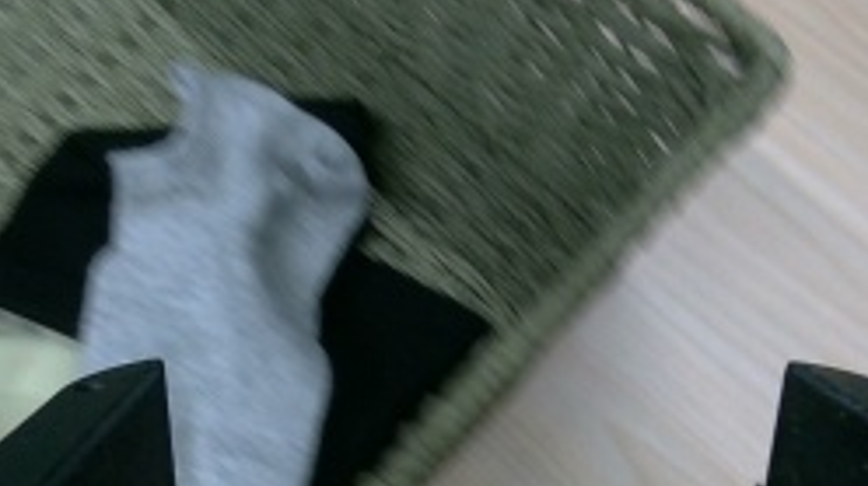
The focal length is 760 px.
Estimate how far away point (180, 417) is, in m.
0.22
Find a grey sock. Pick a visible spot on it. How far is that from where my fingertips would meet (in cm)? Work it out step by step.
Where the fingertips would meet: pixel (464, 397), depth ~ 11.2 cm
Grey sock: pixel (243, 194), depth ~ 22.2 cm
Forward = object depth - fingertip depth = 22.2 - 11.2 = 11.0 cm
Right of the fingertips ~ -5.6 cm
Down from the fingertips ~ -5.3 cm
Distance = sqrt(forward**2 + right**2 + down**2) = sqrt(11.0**2 + (-5.6)**2 + (-5.3)**2) = 13.4 cm
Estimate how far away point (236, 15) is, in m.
0.28
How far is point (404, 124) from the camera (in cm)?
27.5
